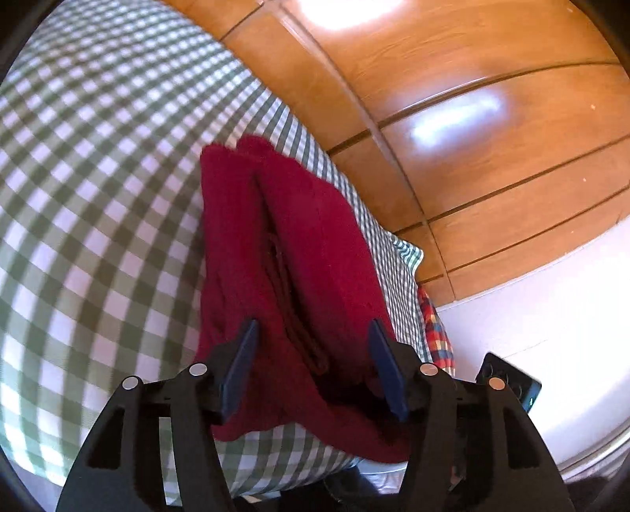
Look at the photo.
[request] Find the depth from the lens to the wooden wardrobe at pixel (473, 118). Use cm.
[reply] 45.7
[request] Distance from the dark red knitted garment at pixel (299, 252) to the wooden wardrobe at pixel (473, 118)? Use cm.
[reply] 64.7
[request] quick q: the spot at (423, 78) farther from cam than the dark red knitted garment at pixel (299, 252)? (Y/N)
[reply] Y
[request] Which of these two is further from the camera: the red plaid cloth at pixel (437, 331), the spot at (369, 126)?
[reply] red plaid cloth at pixel (437, 331)
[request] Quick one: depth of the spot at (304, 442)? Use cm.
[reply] 19.2
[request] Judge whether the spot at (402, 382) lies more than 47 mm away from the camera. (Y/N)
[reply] Y
